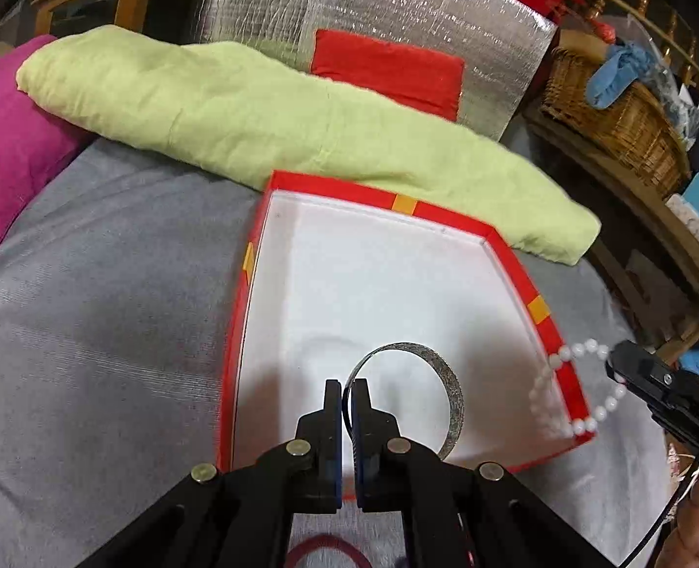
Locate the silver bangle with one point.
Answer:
(444, 381)

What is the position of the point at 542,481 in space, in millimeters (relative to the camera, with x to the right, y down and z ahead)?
(147, 142, 153)

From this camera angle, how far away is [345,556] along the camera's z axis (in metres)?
0.102

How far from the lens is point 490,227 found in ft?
1.091

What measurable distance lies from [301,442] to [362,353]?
4.49 inches

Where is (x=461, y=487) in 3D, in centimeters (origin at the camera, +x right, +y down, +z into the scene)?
(3.1, 5.3, 6.3)

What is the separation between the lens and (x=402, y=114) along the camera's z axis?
33.9cm

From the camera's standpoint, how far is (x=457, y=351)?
211 mm

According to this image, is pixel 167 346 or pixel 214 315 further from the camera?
pixel 214 315

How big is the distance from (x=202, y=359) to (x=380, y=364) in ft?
0.365

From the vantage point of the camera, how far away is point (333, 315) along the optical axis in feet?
0.668

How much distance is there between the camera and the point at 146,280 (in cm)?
18.0

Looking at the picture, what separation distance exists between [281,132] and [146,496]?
11.87 inches

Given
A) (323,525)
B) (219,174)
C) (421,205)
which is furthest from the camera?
(421,205)

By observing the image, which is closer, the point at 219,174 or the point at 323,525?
the point at 323,525

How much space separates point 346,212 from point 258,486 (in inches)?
10.49

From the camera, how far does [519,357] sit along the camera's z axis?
226 millimetres

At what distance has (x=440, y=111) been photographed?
0.679m

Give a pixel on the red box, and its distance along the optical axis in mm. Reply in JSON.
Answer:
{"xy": [544, 313], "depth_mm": 247}
